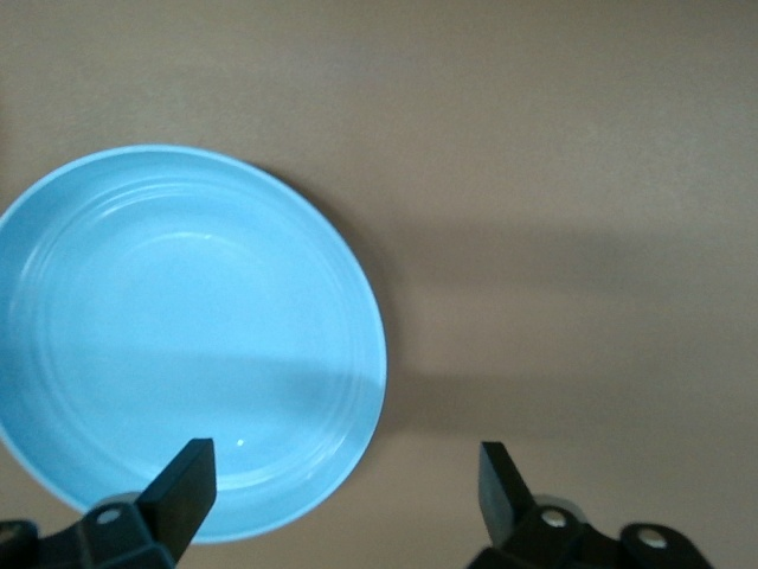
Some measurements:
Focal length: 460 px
Query: How much should the end effector move right or left, up or down, and forward or back to get to the blue plate at (x=178, y=344) (meters)? Number only. Use signs: + is right and up and forward.
Result: [-0.092, 0.022, 0.071]
